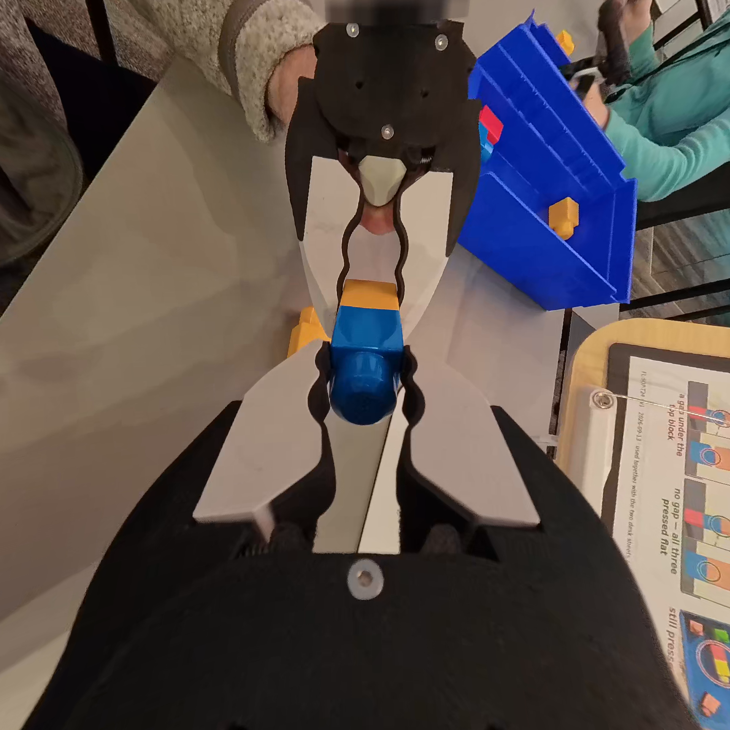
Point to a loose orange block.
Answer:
(304, 334)

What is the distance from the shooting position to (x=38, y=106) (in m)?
0.191

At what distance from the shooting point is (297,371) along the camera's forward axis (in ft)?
0.350

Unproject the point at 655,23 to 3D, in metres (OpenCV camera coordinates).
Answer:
(2.423, -2.848, 2.553)

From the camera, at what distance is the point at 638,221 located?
3.212 feet

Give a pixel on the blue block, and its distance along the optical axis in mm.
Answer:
[365,335], 133 mm

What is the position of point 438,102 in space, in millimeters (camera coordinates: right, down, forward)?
(35, -124, 144)

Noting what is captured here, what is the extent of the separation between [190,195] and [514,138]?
0.444m

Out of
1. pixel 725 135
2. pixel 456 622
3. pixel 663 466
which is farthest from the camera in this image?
pixel 725 135

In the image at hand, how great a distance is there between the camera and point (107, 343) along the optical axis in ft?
0.711

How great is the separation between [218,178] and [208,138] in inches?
1.39

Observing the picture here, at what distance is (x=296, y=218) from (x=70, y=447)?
210 millimetres

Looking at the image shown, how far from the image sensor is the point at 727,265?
11.432ft

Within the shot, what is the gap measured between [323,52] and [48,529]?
1.017 feet

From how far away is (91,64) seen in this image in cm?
32.6

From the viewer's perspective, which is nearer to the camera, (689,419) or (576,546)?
(576,546)

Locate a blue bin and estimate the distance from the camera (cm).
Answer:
(553, 253), 35.6 cm

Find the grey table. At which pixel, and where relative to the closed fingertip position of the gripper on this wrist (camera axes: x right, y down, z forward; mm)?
(158, 276), offset (-159, -60, 91)

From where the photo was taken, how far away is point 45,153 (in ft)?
0.708

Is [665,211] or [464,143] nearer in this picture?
[464,143]

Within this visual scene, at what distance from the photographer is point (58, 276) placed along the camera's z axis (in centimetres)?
20.7
